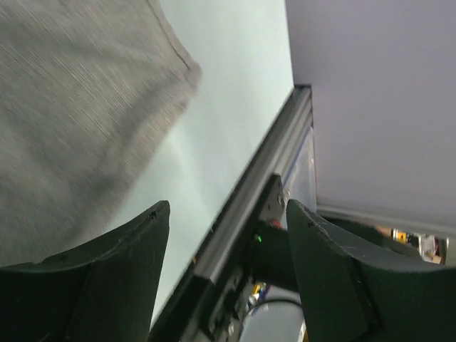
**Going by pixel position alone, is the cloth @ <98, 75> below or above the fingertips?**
above

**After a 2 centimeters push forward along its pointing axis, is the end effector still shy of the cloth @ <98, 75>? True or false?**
true

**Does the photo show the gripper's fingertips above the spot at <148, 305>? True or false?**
true

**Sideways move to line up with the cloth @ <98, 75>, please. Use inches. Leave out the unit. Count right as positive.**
-2.3

